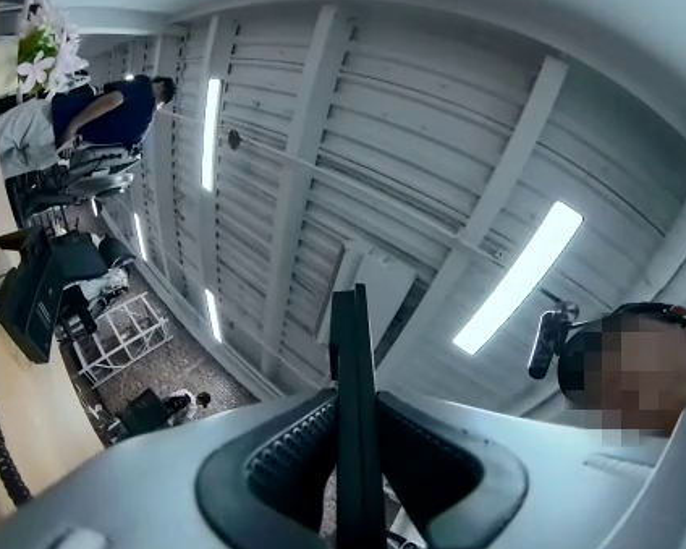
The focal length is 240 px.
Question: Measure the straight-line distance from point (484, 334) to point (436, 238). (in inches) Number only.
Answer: 35.5

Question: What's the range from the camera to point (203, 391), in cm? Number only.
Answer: 382.6

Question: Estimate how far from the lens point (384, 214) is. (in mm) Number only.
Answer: 2197

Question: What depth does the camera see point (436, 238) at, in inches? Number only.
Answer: 79.4

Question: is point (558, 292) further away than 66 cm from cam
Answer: yep

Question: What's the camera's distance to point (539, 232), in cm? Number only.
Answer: 112.4

